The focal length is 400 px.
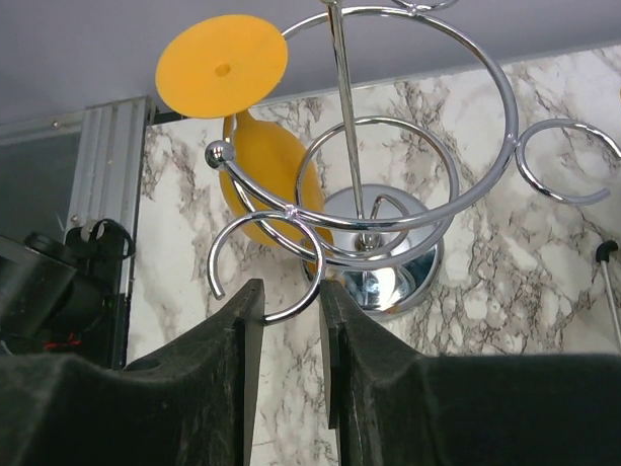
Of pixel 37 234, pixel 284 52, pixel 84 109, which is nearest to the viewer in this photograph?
pixel 284 52

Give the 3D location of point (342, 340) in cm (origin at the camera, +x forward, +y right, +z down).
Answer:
(8.9, 0.7, 2.4)

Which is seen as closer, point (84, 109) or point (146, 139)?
point (146, 139)

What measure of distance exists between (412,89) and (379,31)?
0.080 m

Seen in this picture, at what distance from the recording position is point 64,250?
0.350 meters

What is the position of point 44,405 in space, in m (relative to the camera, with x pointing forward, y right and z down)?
(0.032, -0.021, 0.014)

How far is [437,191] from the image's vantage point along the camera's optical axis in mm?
436

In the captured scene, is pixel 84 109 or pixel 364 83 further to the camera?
pixel 84 109

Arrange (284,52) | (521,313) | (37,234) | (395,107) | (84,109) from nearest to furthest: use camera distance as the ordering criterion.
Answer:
1. (284,52)
2. (37,234)
3. (521,313)
4. (395,107)
5. (84,109)

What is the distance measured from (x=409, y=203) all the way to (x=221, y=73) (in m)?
0.264

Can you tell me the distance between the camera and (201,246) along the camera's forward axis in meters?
0.451

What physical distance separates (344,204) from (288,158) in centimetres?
14.6

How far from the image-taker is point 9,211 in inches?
20.08

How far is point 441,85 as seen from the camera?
49.1cm

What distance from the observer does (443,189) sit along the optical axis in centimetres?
43.5

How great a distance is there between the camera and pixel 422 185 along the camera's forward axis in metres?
0.441

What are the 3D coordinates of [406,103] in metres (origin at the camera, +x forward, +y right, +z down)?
(0.487, 0.118, -0.158)

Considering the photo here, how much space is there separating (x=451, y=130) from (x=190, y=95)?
1.121 ft

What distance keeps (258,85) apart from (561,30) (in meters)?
0.491

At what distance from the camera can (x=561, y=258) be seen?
38.9 cm

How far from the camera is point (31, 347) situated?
409mm

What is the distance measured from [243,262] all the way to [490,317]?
256mm
